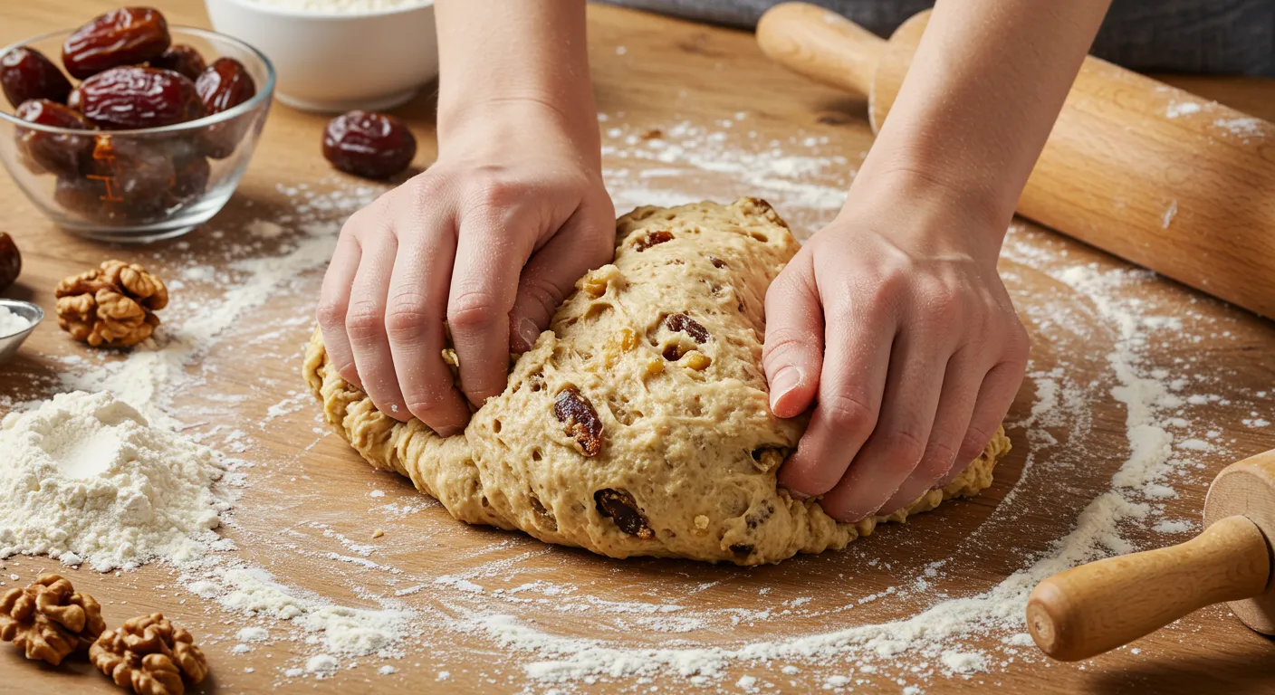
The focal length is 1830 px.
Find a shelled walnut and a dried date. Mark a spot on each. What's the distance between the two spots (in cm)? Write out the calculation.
Shelled walnut: at (111, 304), depth ≈ 68.0 cm
Dried date: at (137, 99), depth ≈ 73.7 cm
Offset across the image ≈ 8.4 cm
Depth offset = 73.7 - 68.0 = 5.7 cm
Distance = √(offset across the image² + depth offset²) = √(8.4² + 5.7²) = 10.2 cm
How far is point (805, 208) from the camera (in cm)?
80.6
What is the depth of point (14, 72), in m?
0.76
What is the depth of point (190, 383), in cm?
67.5
